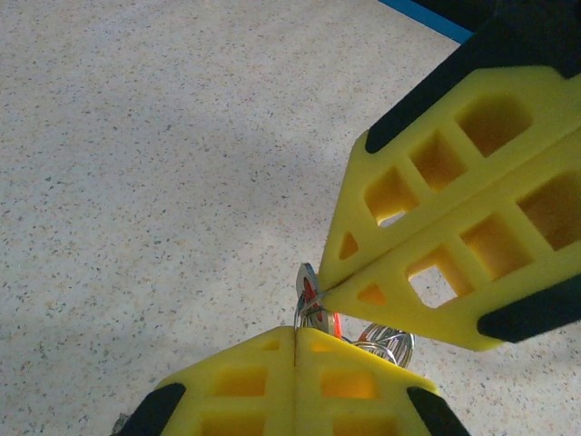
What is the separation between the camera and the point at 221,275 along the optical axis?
0.268 meters

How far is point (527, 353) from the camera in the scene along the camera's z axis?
280mm

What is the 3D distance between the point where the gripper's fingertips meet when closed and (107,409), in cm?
18.4

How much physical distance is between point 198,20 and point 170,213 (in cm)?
27.2

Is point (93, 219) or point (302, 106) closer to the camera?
point (93, 219)

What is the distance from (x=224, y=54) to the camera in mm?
401

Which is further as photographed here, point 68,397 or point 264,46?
point 264,46

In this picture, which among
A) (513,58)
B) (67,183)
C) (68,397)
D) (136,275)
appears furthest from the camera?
(67,183)

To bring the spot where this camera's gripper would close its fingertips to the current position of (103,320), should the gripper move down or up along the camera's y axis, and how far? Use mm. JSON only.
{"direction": "down", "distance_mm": 35}

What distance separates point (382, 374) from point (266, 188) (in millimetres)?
259

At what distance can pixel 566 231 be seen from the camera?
0.065 m

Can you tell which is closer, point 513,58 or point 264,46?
point 513,58

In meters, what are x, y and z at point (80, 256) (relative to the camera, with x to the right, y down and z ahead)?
(-0.154, 0.029, 0.256)

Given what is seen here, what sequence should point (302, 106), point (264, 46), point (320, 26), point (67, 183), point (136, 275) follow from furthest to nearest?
point (320, 26) → point (264, 46) → point (302, 106) → point (67, 183) → point (136, 275)

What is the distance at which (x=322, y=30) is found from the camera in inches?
18.13

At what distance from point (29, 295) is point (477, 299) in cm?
27.6

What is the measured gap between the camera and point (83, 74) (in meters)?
0.347

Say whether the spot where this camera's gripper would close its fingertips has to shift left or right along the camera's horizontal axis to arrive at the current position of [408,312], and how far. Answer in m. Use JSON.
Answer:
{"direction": "right", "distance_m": 0.022}

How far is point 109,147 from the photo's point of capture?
309 millimetres

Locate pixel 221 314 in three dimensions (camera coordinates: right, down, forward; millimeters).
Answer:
(-49, 70, 254)

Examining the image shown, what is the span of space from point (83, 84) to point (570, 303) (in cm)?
40.2

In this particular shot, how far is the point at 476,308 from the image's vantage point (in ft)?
0.207

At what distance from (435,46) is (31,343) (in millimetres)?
556

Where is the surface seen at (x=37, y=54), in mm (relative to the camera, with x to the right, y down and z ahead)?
(-252, -162, 349)

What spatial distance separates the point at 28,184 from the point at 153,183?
9.5 centimetres

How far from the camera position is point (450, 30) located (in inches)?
21.11

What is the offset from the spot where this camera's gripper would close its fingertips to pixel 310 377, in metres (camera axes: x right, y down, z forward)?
(0.002, -0.004, -0.027)
